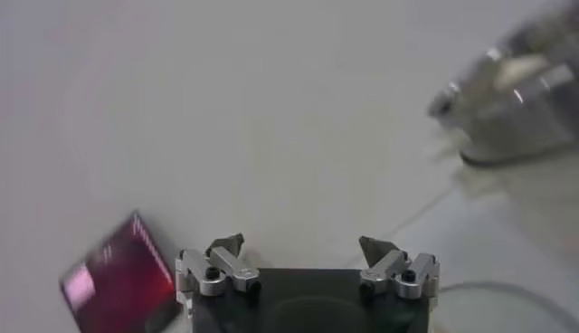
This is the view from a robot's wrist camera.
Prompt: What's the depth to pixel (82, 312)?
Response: around 32.3 inches

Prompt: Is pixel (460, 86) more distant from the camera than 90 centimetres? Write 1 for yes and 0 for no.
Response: 0

